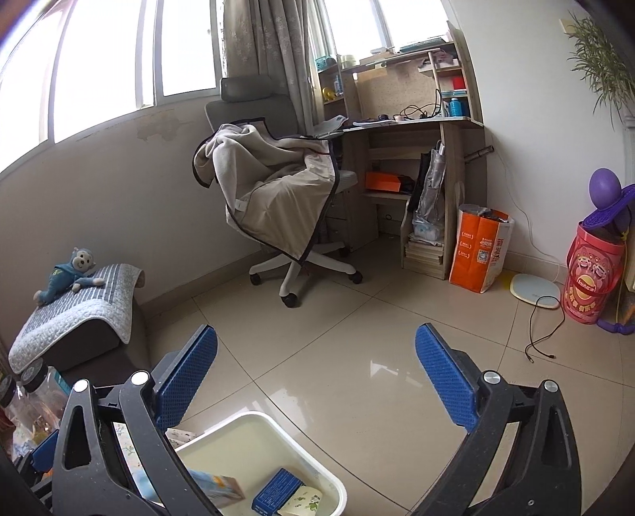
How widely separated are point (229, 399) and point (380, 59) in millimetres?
1680

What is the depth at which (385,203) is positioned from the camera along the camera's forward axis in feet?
4.465

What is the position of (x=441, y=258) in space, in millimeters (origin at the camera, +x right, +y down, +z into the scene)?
(554, -4, 1003)

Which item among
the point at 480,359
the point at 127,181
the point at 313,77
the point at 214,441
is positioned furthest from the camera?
the point at 313,77

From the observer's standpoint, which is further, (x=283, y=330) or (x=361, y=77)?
(x=361, y=77)

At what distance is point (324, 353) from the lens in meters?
0.770

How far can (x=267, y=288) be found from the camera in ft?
3.965

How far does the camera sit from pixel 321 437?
0.495 meters

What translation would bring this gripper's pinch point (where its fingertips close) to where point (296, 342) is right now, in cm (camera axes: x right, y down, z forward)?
(-7.7, 25.4, 70.2)

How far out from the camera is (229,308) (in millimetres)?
1083

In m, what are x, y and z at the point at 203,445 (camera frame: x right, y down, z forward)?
(-0.177, 0.284, 0.264)

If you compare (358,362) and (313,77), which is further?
(313,77)

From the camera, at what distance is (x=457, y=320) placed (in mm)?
773

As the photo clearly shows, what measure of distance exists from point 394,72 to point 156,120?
4.421 ft

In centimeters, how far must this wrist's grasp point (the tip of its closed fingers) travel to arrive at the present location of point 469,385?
8.3

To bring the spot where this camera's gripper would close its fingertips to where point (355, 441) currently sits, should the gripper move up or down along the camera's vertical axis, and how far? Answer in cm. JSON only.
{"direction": "down", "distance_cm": 40.3}

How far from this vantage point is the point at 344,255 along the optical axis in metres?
1.390

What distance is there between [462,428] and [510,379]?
0.223 metres

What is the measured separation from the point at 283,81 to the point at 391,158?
786 mm

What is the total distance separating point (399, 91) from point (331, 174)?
81.9 cm

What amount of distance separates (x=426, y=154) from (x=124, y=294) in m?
1.278

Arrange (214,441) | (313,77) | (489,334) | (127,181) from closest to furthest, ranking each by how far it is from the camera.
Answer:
(214,441) < (489,334) < (127,181) < (313,77)

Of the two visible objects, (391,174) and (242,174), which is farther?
(391,174)

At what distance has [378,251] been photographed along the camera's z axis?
1413mm

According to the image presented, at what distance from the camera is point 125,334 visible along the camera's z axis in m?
0.541

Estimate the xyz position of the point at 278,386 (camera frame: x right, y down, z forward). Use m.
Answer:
(-0.118, 0.380, 0.660)

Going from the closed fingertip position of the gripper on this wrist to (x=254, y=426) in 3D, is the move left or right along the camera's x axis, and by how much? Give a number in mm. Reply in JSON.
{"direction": "left", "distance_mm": 102}
